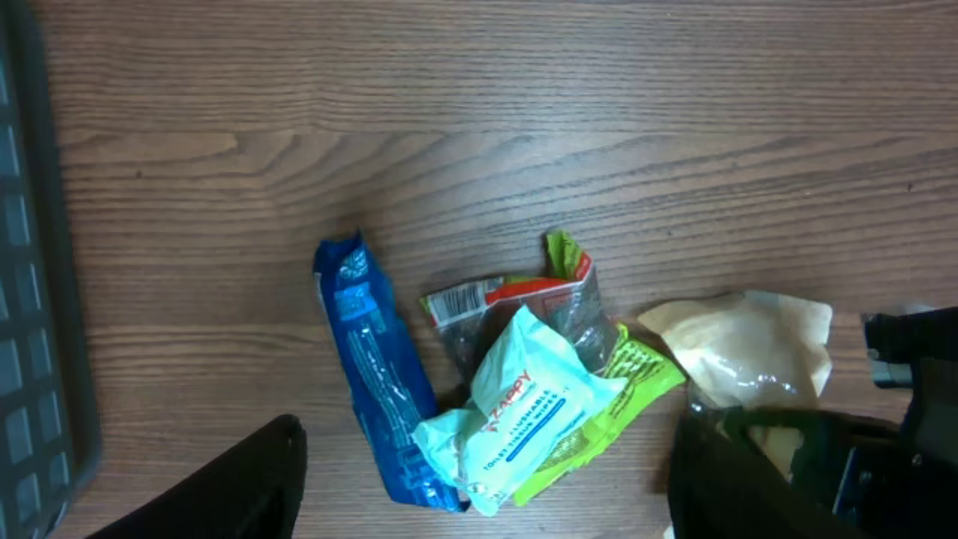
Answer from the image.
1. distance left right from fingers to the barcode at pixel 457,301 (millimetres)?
14 mm left
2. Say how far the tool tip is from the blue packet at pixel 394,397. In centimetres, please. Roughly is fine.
Around 21 cm
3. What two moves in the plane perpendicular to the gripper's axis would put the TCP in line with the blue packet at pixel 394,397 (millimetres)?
52 mm left, then 127 mm down
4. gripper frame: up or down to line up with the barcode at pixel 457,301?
Down
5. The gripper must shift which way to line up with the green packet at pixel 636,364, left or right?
Right
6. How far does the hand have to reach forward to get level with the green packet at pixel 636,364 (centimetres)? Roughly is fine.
Around 20 cm
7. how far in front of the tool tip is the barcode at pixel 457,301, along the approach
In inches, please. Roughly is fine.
Around 8 in
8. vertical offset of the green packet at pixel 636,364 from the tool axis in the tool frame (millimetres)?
128 mm down
